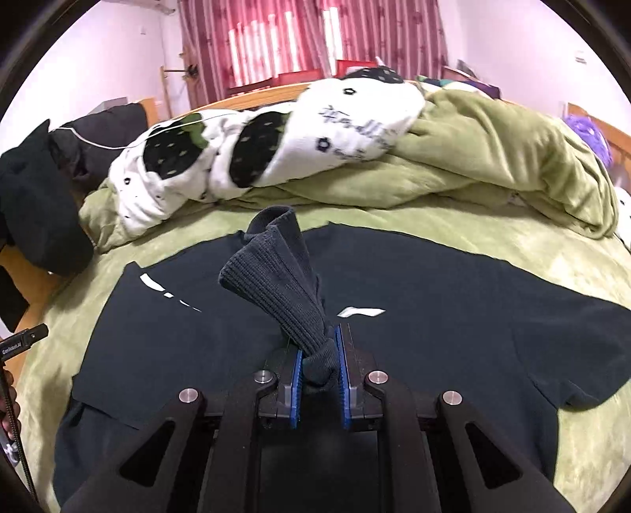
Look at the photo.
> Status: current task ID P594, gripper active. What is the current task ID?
The current task ID is P594.
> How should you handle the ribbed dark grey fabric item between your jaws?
Grip it firmly enough that it doesn't slip, and lift it slowly so it doesn't drag the shirt beneath it.
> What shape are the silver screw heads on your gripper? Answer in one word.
Round
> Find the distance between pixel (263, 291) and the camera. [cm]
Maybe 12 centimetres.
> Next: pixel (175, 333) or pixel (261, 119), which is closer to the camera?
Pixel (175, 333) is the nearer one.
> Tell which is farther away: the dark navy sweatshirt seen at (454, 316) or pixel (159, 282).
That's pixel (159, 282).
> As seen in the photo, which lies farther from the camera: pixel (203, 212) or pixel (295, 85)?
The more distant is pixel (295, 85).
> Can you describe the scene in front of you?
I'm looking at a bed with a pale green cover, with a dark shirt spread out on it and a ribbed dark grey sock-like item between my gripper's jaws. Behind that are a rumpled green blanket and a white one with dark patches. Pinkish-red curtains hang at the back of the room, and more dark clothing lies to the left.
